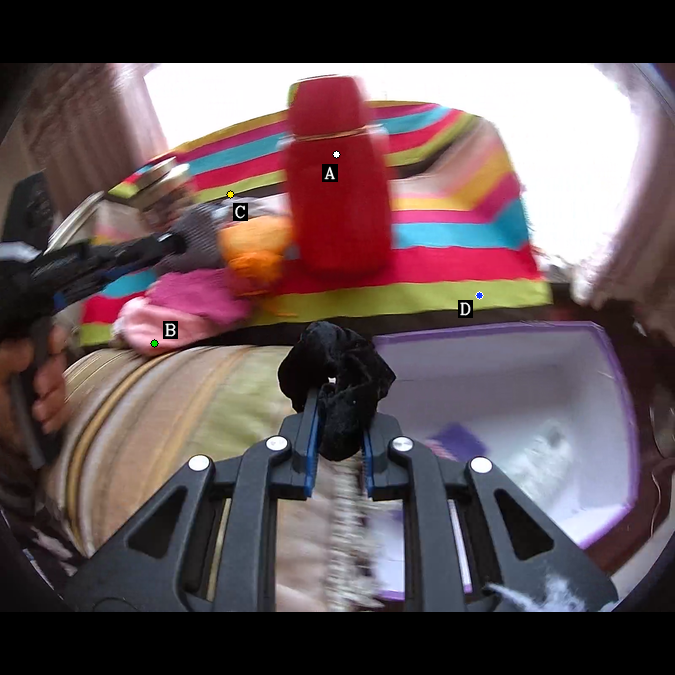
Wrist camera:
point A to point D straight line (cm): 22.2
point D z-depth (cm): 27.4
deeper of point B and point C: point C
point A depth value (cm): 19.2
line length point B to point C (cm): 48.0
